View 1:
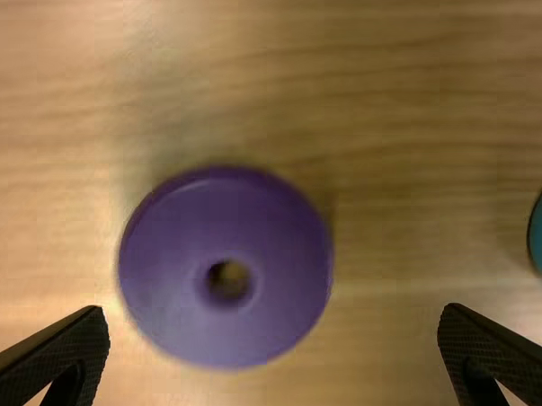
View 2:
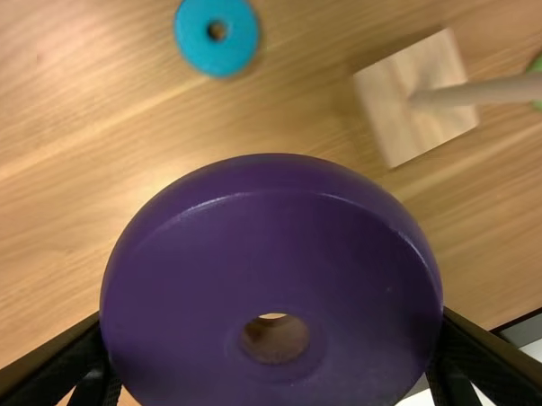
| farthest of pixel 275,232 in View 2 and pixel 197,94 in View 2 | pixel 197,94 in View 2 |
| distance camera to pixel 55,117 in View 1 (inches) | 5 |
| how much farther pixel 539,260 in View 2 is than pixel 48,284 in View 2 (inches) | 2 |
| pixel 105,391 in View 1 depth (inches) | 6 |
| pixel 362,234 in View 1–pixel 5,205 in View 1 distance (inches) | 5 |
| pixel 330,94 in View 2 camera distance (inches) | 12 |
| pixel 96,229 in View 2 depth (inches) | 12 |
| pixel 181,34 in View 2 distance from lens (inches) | 10 |
